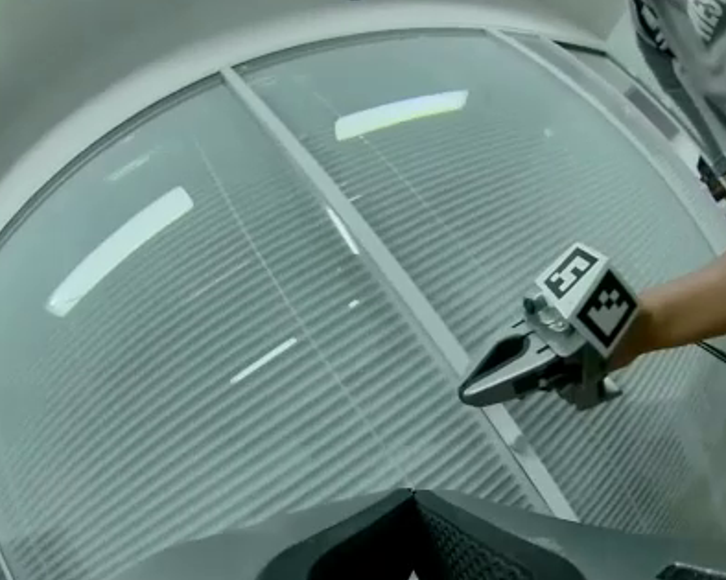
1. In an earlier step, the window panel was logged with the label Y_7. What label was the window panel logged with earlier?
Y_7
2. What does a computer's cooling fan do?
It moves air through the computer to carry heat away from its parts.
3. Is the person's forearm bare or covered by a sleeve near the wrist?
Bare
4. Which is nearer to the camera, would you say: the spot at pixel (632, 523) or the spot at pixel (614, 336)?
spot at pixel (614, 336)
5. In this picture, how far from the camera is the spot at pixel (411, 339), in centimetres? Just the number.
46.3
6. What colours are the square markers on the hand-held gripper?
Black and white
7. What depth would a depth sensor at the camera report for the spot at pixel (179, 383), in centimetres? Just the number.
42.9
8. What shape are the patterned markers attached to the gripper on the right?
Square
